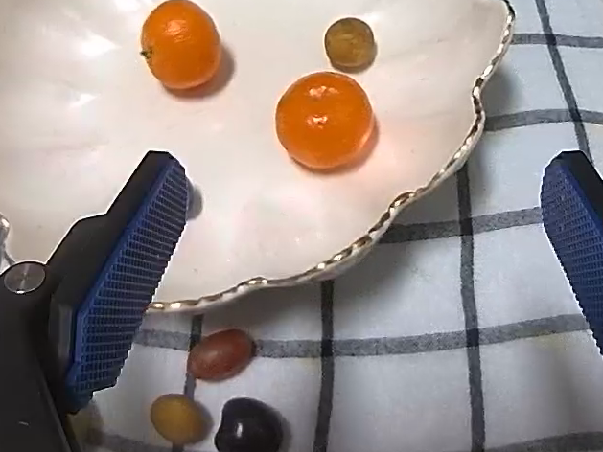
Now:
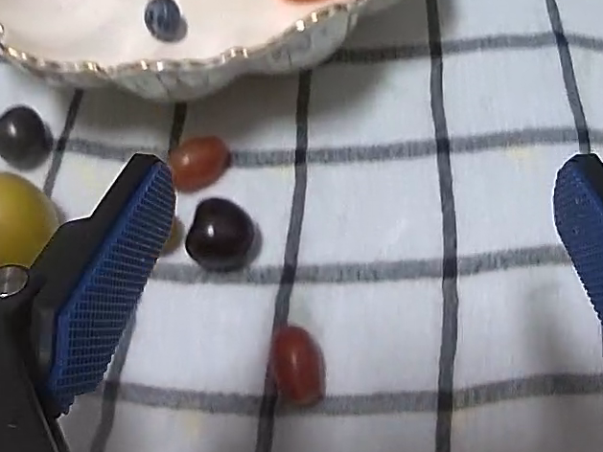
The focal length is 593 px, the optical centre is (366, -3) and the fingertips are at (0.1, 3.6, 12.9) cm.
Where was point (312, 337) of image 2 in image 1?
out of view
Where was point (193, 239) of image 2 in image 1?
[222, 440]
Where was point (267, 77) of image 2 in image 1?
[288, 287]
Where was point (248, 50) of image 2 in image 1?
[268, 280]
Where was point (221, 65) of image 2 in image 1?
[239, 292]
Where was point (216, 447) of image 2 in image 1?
out of view
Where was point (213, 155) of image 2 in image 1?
[236, 349]
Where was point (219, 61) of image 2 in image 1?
[236, 291]
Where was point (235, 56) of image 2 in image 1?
[254, 285]
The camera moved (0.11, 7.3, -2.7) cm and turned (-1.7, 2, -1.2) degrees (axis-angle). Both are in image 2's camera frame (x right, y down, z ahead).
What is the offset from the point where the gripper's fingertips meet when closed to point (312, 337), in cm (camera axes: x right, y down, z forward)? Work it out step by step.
Match in image 1: out of view, so can't triangulate
Estimated depth: about 19.3 cm
Right of the camera: about -2.0 cm
Down from the camera: about 12.6 cm
Offset = (right, down, depth) - fingertips = (-2.0, 12.6, 19.3) - (0.1, 3.6, 12.9) = (-2.1, 9.0, 6.4) cm
Between the fingers? no
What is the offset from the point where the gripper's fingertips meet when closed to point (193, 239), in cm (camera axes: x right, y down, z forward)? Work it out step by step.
Match in image 1: (222, 440)
Lens distortion: too large to triangulate
Estimated depth: about 20.5 cm
Right of the camera: about -6.6 cm
Down from the camera: about 9.2 cm
Offset = (right, down, depth) - fingertips = (-6.6, 9.2, 20.5) - (0.1, 3.6, 12.9) = (-6.7, 5.6, 7.6) cm
Between the fingers? no
